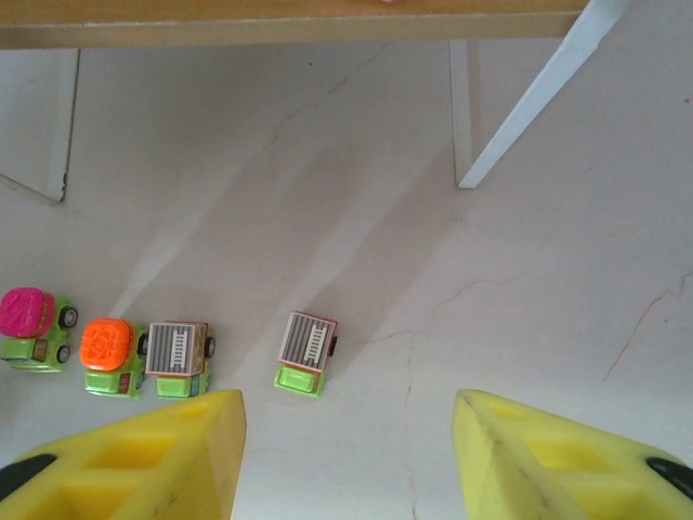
**Question:** Sweeping a sheet leftward across the whole view, which ends up covered first: the white shelf leg seen at 600,15 or the truck seen at 37,320?
**Answer:** The white shelf leg.

**Question:** Would the centre of the photo get closer to the truck seen at 37,320 if the truck seen at 37,320 were nudged slightly rightward?
**Answer:** Yes.

**Question:** If the camera turned toward the white shelf leg seen at 600,15 and badly overshot, from which edge of the view would the white shelf leg seen at 600,15 leave, right or left?
**Answer:** Left.

